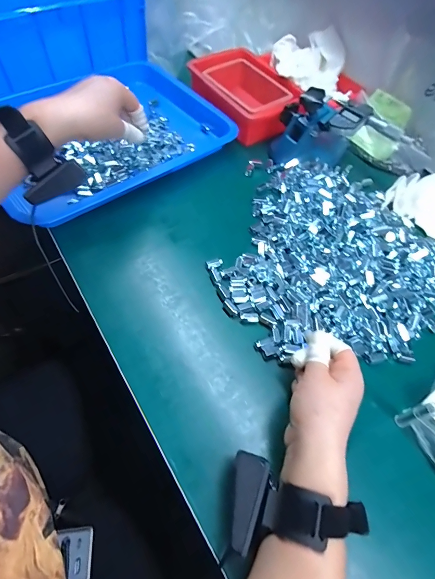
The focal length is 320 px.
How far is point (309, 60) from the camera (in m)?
0.585
